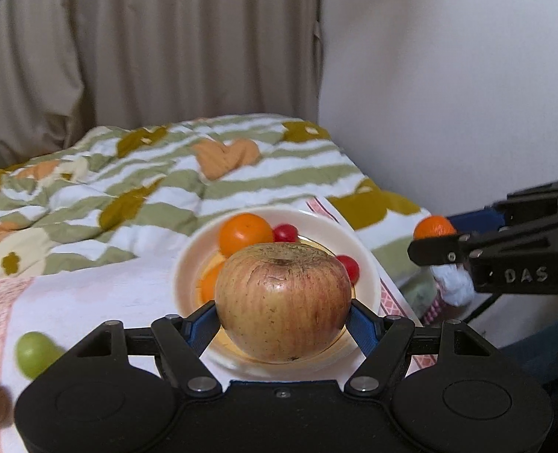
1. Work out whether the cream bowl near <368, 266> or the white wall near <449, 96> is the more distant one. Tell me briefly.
The white wall is further.
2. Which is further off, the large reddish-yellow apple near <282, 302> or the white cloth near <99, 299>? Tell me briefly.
It would be the white cloth.
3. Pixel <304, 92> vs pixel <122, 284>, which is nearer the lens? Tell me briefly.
Pretty sure it's pixel <122, 284>.
